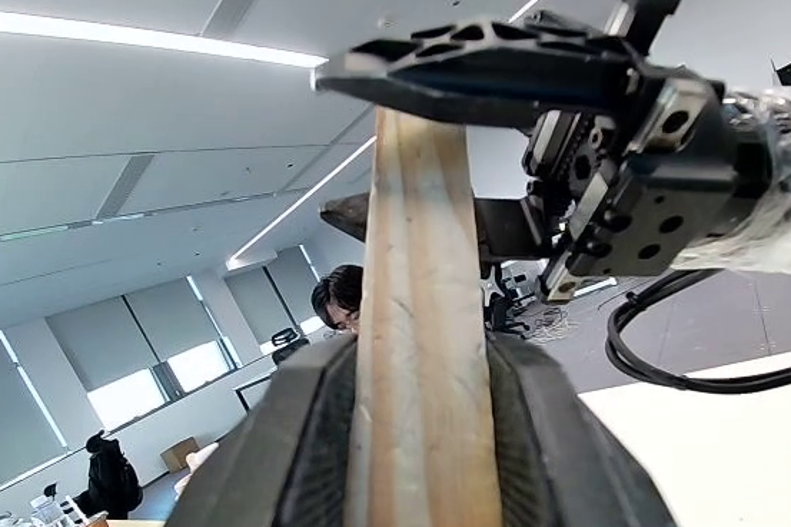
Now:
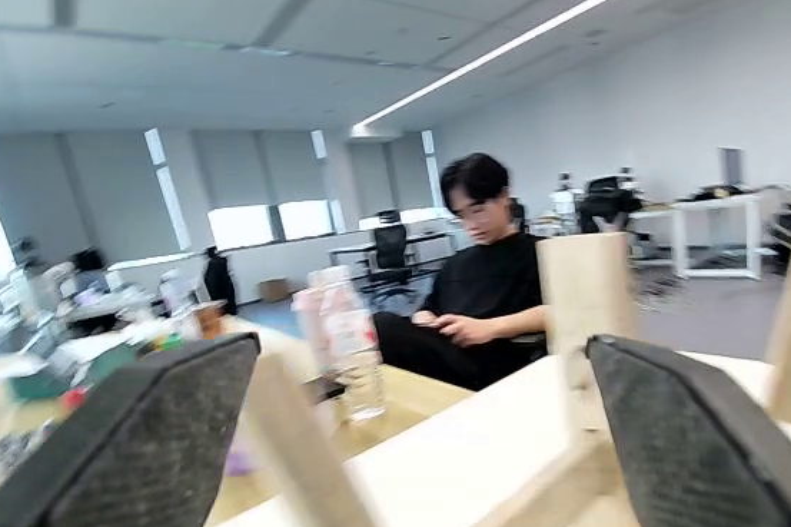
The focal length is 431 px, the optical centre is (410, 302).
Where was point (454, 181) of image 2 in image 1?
[327, 296]
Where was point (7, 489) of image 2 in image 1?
on the gripper
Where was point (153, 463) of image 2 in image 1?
on the gripper
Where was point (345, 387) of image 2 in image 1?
out of view
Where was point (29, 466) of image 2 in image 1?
on the gripper
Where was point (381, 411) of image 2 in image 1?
out of view
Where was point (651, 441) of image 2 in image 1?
on the gripper
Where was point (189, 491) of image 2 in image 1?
on the gripper
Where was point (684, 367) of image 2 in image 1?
on the gripper
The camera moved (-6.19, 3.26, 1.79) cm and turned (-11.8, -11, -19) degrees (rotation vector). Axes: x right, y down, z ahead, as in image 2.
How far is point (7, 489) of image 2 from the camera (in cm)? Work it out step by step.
Same point in image 1: it moves with the camera, so can't triangulate
Estimated depth ≈ 4.8 cm
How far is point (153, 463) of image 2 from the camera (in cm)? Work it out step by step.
Same point in image 1: it moves with the camera, so can't triangulate
Estimated depth ≈ 6.2 cm
